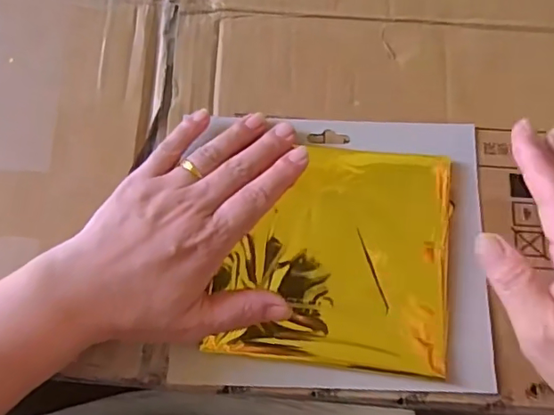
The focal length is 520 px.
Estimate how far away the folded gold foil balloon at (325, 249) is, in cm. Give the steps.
Edge pixels: (212, 279), (447, 277)
Actual size ≈ 14.7 cm
Size in the image = √((447 - 212)² + (279 - 277)²) = 235 px
Distance from the camera = focal length · actual size / size in the image = 520 · 14.7 / 235 = 32.5 cm
